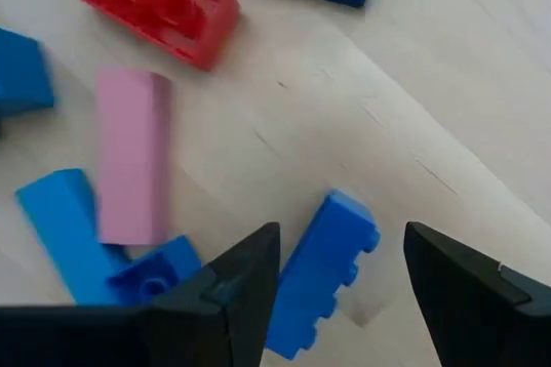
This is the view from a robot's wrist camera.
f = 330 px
Prompt: Pushing the pink bar over toward the long blue studded brick at (342, 234): left or right, camera view?
Response: right

Prompt: Splitting the picture with one vertical line so the long blue studded brick at (342, 234) and the pink bar land on different sides, which side gets the long blue studded brick at (342, 234): left or right?
Response: right

